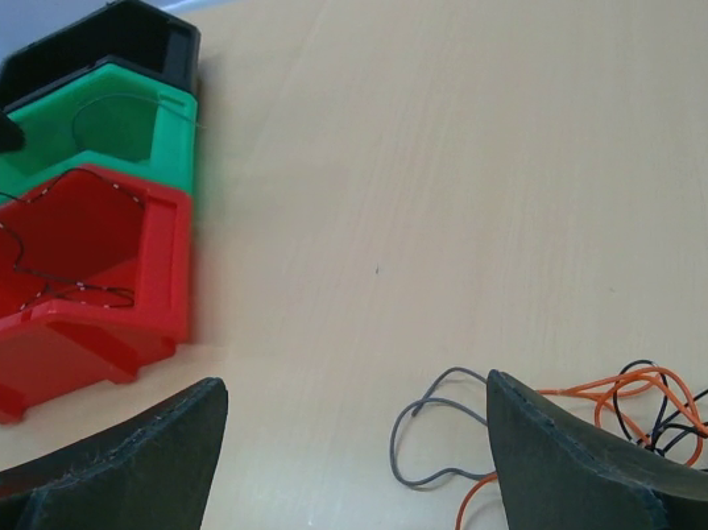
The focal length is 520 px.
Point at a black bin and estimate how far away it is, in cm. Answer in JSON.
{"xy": [128, 33], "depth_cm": 48.0}
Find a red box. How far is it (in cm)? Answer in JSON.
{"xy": [15, 356], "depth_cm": 28.4}
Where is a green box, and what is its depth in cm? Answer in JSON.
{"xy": [116, 119], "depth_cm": 41.8}
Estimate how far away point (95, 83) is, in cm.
39.4
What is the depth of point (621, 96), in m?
0.310
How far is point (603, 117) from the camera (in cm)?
30.6
